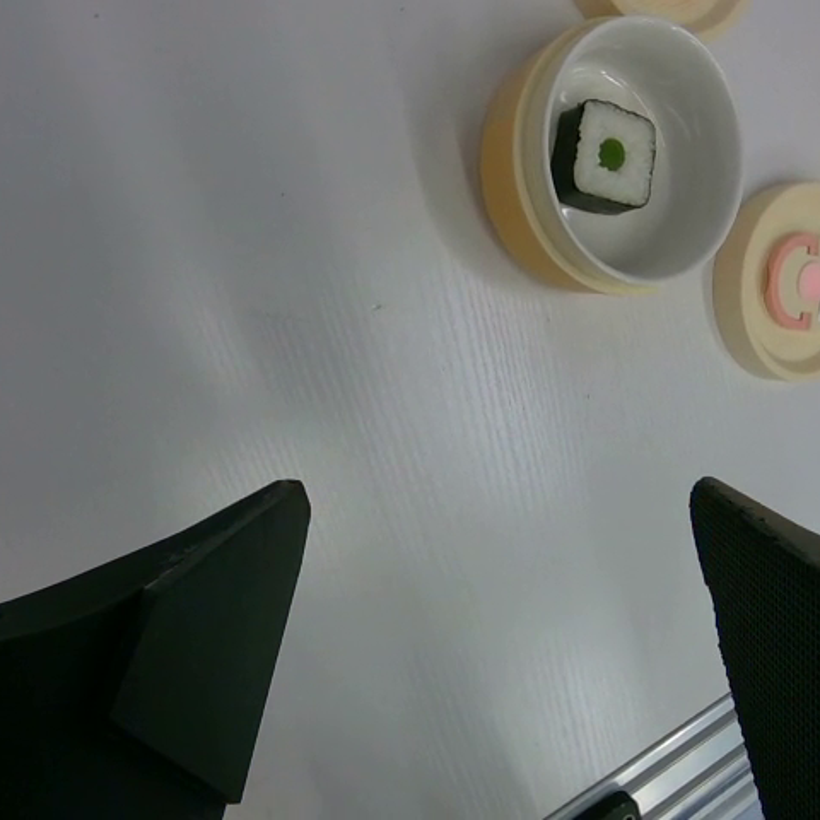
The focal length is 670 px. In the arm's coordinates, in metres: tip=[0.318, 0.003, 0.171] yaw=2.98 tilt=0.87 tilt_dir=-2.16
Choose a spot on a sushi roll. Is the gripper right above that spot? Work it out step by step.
Sushi roll: pixel (603, 152)
Going straight down, the gripper lands at: (338, 423)
Error right in the image ≈ 0.110 m
Error up in the image ≈ 0.116 m
Image right, in the arm's axes = (cos(yaw), sin(yaw)) = (cos(2.98), sin(2.98)) = (-0.987, 0.161)
Image up, in the arm's axes = (-sin(yaw), cos(yaw)) = (-0.161, -0.987)
Move = error right * image right + error up * image up = 0.110 * (-0.987, 0.161) + 0.116 * (-0.161, -0.987) = (-0.127, -0.097) m
Target = tip + move = (0.318, 0.003) + (-0.127, -0.097) = (0.191, -0.094) m
Distance to move = sqrt((-0.127)^2 + (-0.097)^2) = 0.160 m
Lined up (within 0.02 m)? 0.160 >= 0.02, so no
